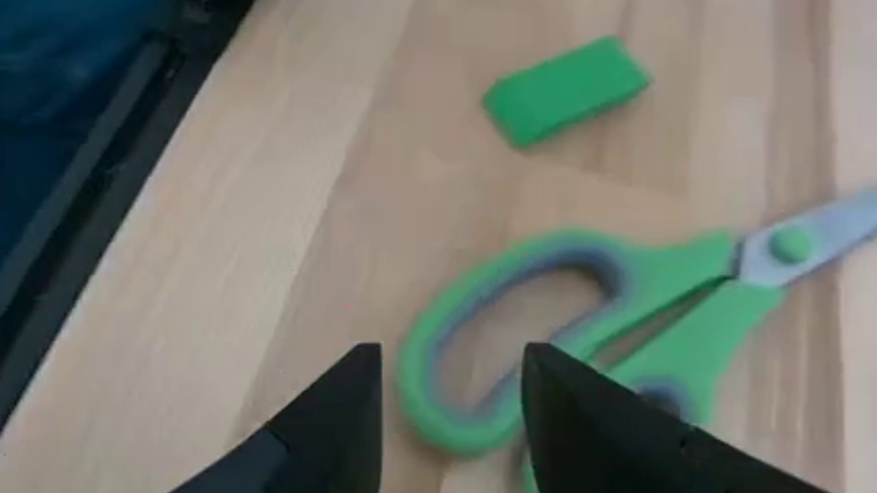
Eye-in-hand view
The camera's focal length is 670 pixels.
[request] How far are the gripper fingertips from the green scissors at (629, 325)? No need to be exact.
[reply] ~7 cm
